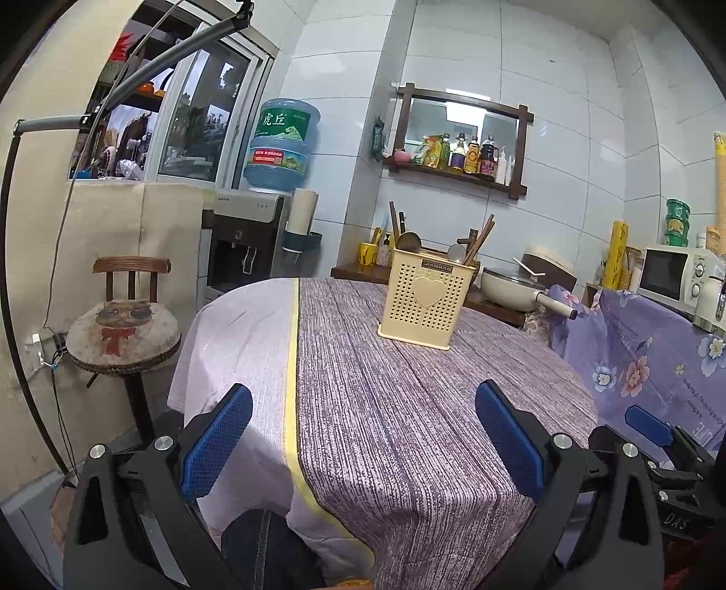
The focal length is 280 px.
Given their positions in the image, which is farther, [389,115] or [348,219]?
[389,115]

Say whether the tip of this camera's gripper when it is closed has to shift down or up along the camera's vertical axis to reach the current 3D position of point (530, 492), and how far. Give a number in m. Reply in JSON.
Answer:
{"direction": "down", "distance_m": 0.020}

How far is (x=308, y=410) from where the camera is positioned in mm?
259

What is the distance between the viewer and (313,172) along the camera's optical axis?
1115 mm

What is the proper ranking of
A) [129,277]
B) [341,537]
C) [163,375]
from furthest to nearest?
[163,375] → [129,277] → [341,537]

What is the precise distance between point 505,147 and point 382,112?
681mm

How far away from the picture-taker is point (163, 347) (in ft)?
1.569

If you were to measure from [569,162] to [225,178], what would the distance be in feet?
5.827

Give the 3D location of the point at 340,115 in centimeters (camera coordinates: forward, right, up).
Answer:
(102.3, -10.3, 83.4)

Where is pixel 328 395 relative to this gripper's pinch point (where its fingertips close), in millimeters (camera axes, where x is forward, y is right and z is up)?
(158, -38, -64)

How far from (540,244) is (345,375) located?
54.77 inches

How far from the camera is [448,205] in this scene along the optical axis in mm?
1356

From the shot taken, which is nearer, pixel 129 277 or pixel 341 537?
pixel 341 537

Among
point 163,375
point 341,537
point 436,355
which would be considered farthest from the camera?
point 163,375

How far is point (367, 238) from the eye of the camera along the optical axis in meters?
1.455

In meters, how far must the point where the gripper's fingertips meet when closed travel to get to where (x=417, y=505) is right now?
0.135

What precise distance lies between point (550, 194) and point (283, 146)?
1.340 m

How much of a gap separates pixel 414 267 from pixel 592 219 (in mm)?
1429

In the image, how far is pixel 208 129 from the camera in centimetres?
87.8

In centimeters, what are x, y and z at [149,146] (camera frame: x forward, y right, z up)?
(61.6, -72.7, 53.8)

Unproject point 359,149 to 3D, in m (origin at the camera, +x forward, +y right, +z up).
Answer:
(1.047, -0.020, 0.653)

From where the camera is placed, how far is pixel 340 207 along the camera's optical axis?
1.120 metres

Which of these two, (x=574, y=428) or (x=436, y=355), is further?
(x=436, y=355)

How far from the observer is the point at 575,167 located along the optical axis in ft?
3.536

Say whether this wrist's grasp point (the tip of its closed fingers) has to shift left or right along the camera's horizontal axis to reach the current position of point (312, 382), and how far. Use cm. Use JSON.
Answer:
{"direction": "left", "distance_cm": 5.8}

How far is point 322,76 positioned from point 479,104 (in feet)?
2.742

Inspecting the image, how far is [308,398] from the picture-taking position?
27.7cm
